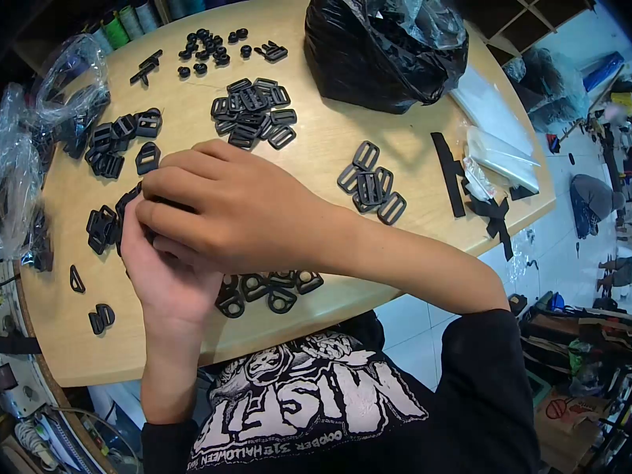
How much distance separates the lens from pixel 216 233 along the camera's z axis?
0.127m

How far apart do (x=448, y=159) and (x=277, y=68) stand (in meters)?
0.290

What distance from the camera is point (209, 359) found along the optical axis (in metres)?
0.259

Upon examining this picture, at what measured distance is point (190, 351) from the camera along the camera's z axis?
0.178 meters

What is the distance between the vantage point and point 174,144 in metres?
0.261

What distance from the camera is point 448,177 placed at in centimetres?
32.5

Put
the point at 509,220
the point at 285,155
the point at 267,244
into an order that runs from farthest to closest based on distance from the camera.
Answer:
the point at 509,220
the point at 285,155
the point at 267,244

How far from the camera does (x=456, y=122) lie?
0.334m

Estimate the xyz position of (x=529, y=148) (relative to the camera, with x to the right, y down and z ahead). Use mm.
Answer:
(478, -208, 361)

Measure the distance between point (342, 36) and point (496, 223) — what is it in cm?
37.4

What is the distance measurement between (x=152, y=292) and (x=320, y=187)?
212mm

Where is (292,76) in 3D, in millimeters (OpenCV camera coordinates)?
(-34, -232, 295)

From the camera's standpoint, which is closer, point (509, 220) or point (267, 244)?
point (267, 244)

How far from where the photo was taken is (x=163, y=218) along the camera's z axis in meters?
0.125

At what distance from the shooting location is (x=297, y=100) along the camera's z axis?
293 mm

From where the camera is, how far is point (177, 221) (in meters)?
0.125

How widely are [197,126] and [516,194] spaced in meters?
0.554

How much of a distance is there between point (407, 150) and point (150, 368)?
1.364 feet

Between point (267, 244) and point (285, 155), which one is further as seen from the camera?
point (285, 155)

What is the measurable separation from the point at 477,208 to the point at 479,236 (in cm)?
4.7

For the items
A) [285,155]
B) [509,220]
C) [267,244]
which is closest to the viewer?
[267,244]

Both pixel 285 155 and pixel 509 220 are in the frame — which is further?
pixel 509 220

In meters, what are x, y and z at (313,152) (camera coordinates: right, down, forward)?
(-0.003, -0.104, 0.289)
